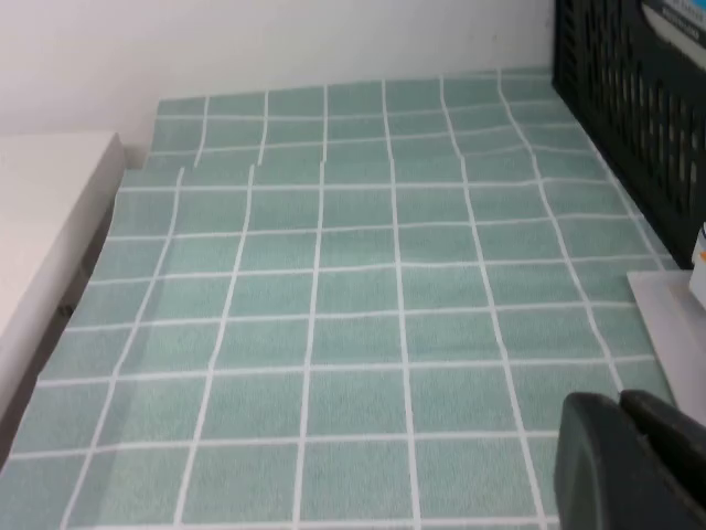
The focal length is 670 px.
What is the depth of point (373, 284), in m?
0.384
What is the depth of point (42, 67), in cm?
55.7
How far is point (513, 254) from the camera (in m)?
0.396
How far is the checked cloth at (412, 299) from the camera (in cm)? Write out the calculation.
Actual size ≈ 30.7 cm
Edges: (82, 299), (632, 299)
Size in the image = 632 - 82 = 550 px
Depth = focal length · actual size / size in the image = 670 · 30.7 / 550 = 37.4 cm
